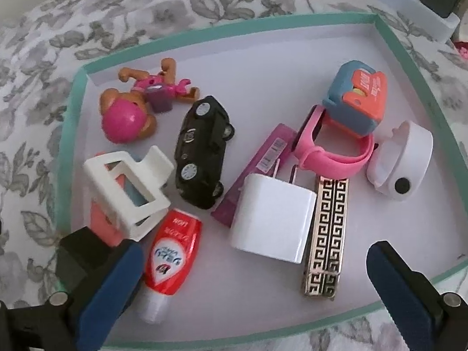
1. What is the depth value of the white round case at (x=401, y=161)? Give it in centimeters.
around 14.0 centimeters
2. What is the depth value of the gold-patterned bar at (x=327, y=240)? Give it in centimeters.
around 15.4 centimeters
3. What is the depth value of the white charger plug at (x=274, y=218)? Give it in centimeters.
around 14.3 centimeters
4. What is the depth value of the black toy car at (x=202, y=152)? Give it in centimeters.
around 16.6 centimeters
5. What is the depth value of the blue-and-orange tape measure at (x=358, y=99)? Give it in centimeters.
around 16.1 centimeters
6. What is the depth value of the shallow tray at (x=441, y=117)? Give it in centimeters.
around 17.2 centimeters
